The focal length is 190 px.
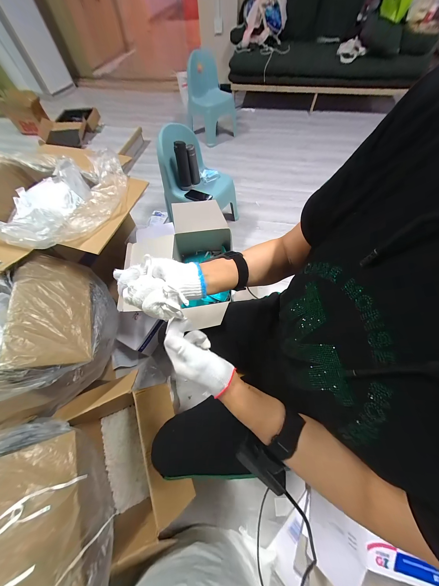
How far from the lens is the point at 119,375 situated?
96.5 centimetres

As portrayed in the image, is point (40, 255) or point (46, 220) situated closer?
point (46, 220)

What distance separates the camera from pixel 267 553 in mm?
646

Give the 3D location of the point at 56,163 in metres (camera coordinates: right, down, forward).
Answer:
(-0.747, -0.594, 0.850)

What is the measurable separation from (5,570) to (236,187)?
6.800 ft

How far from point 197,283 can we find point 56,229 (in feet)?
1.95

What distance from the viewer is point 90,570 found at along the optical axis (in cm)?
39.9

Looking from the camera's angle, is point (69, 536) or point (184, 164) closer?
point (69, 536)

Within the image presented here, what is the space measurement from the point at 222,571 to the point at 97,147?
2994mm

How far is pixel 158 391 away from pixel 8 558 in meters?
0.38

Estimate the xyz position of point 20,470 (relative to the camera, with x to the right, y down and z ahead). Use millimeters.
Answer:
(-443, 394, 413)

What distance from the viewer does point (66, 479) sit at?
0.45m

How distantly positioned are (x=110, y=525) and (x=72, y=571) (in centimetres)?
8.7

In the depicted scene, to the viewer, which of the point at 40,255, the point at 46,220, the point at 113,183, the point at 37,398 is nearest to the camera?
the point at 37,398

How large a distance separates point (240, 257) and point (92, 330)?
624 mm

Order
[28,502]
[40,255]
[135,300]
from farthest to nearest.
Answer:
1. [40,255]
2. [28,502]
3. [135,300]

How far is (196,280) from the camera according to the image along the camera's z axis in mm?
303

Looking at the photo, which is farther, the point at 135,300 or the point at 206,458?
the point at 206,458

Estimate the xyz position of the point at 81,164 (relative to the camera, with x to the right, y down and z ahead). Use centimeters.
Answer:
(-78.1, -73.0, 105.3)

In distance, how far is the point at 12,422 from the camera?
52.1cm

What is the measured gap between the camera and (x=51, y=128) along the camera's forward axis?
69.61 inches

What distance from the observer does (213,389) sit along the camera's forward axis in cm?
26.7

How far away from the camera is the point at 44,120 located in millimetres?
1740
